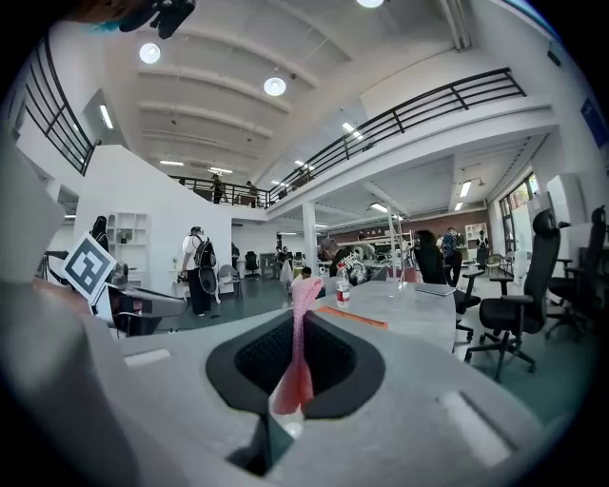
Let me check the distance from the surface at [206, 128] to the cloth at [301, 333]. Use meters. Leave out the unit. 6.521
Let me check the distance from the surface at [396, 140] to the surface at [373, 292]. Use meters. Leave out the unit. 2.580
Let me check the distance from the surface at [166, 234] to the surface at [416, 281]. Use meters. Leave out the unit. 5.300
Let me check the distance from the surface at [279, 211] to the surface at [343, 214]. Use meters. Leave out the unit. 2.434
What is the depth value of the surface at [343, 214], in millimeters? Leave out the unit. 5320
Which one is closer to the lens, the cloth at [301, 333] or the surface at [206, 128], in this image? cloth at [301, 333]
